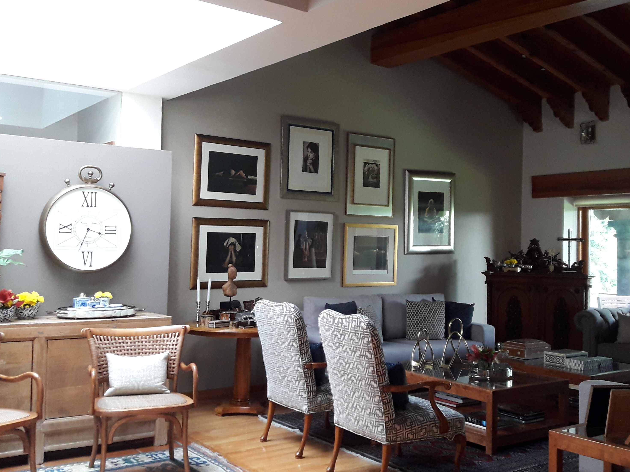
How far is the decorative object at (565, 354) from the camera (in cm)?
633.7
